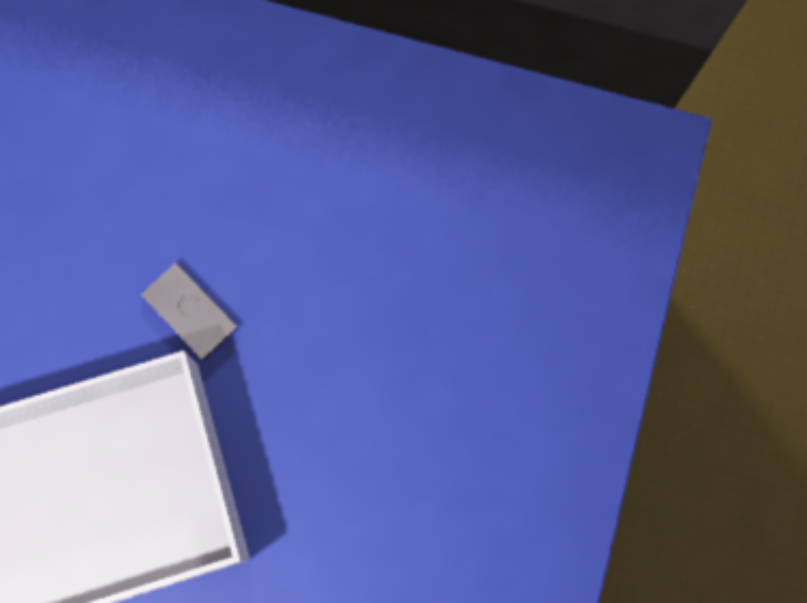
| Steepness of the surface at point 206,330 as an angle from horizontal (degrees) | 0° |
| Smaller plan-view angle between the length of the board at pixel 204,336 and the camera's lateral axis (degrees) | 45° |
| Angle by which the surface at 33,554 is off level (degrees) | 0° |
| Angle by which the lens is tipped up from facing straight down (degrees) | 13° |
